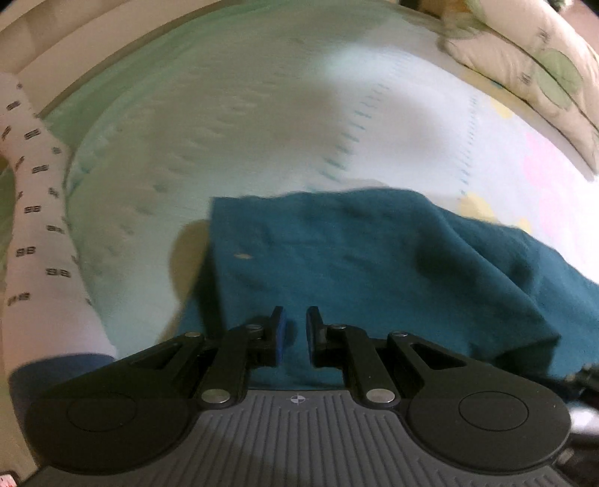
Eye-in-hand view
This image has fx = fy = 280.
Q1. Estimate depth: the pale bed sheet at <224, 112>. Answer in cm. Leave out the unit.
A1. 31.0

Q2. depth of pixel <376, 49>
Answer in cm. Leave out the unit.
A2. 42.2

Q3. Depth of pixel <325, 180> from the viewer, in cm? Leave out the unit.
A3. 28.2

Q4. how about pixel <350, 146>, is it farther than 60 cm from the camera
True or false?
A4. False.

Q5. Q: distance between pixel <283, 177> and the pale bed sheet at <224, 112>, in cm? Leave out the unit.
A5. 12.9

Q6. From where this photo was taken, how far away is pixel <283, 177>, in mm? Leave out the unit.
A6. 280

